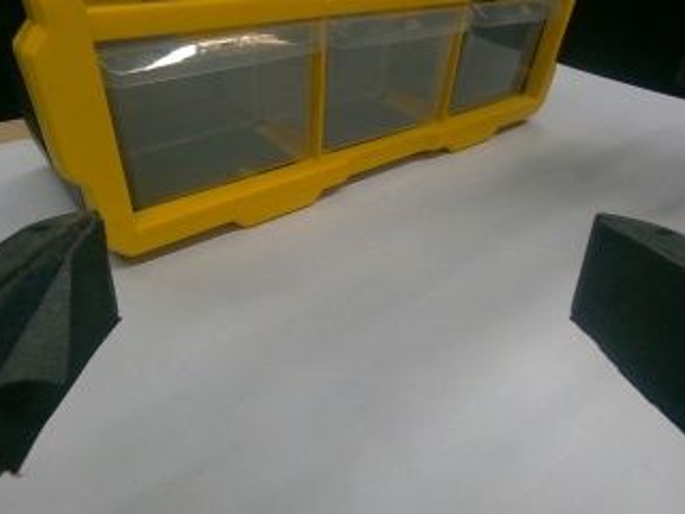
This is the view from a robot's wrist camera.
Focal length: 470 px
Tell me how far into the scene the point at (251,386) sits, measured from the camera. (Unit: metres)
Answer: Close to 0.188 m.
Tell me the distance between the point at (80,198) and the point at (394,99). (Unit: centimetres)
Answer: My estimate is 20.7 cm.
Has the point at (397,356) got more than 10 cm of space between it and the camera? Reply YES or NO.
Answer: YES.
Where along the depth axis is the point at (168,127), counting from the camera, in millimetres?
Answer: 222 mm or so.
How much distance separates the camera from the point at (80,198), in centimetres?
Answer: 22.4 cm, roughly.
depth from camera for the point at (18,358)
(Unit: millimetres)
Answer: 60 mm or so.
